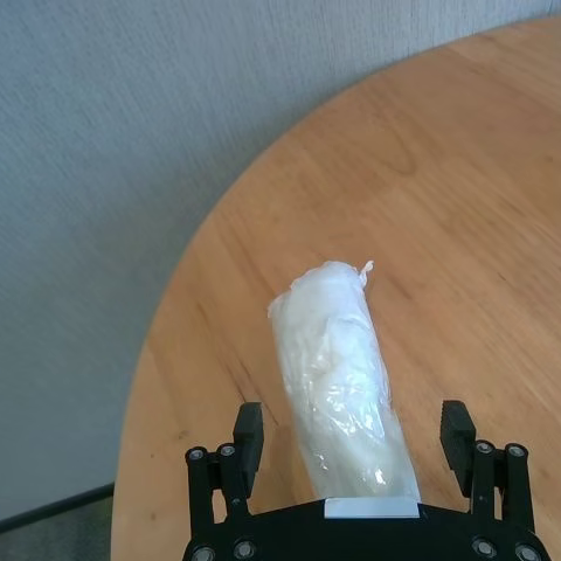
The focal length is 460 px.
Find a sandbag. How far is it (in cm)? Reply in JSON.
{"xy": [334, 364], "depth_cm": 18.5}
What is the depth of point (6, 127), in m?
0.33
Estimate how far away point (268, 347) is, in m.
0.25
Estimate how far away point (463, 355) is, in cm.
22.6
